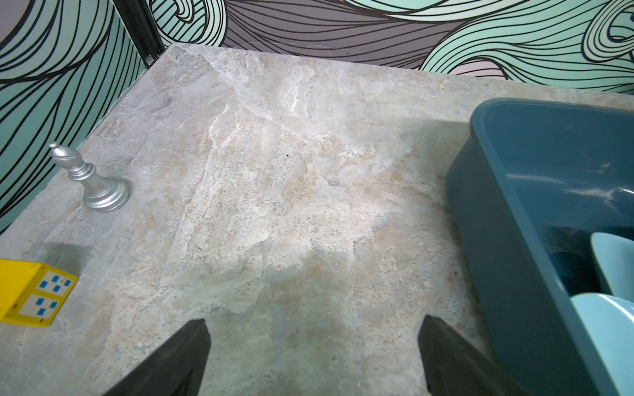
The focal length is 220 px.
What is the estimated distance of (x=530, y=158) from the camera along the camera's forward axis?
216 mm

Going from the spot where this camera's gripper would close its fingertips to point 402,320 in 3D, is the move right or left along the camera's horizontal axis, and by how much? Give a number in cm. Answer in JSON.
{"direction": "right", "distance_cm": 6.0}

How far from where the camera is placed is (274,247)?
17.5cm

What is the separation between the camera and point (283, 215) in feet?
0.62

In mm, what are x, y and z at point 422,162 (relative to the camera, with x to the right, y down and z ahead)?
(115, -38, 235)

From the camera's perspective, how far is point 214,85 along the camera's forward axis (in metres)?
0.29

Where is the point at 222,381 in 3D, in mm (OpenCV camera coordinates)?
(-53, 99, 129)

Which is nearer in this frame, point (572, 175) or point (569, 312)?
point (569, 312)

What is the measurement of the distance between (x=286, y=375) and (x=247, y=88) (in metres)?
0.29

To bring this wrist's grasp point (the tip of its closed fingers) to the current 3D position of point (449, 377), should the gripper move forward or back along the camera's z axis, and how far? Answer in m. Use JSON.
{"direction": "back", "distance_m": 0.019}

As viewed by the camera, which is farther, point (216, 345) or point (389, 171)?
point (389, 171)

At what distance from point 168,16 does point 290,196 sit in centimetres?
37.6

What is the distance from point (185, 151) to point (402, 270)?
0.23 m

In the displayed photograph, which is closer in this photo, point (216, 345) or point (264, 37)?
point (216, 345)

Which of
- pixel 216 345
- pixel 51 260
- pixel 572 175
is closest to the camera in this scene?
pixel 216 345

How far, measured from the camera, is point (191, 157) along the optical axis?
0.22m

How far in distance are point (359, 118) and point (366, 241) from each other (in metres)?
0.15

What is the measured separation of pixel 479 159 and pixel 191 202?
0.22 meters

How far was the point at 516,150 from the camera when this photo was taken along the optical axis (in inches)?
8.33

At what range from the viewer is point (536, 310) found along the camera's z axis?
105mm

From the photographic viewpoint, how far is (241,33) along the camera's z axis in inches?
14.08

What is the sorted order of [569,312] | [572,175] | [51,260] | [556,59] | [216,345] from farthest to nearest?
[556,59] → [572,175] → [51,260] → [216,345] → [569,312]

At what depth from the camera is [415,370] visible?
0.14 m

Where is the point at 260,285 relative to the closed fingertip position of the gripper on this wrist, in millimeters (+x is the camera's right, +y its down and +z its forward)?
(-39, 7, 64)

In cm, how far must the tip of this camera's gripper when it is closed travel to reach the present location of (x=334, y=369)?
6.2

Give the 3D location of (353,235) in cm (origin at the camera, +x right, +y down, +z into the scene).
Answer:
(3.3, 2.8, 18.4)

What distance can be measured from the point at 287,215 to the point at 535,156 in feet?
0.80
